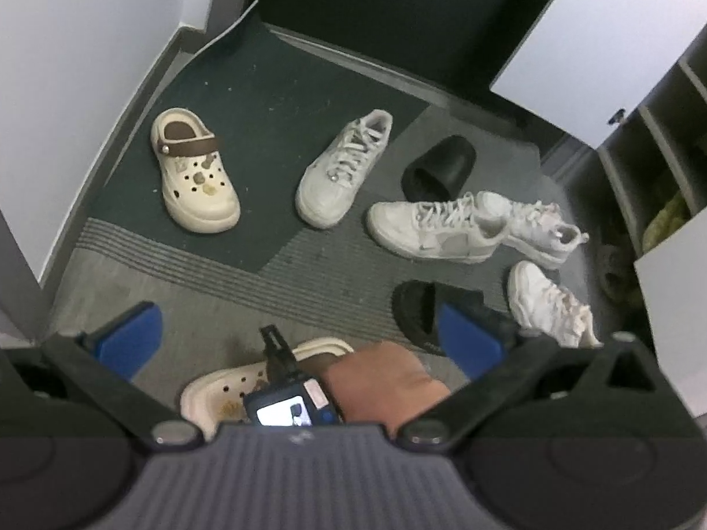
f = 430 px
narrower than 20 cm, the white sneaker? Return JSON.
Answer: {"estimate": true}
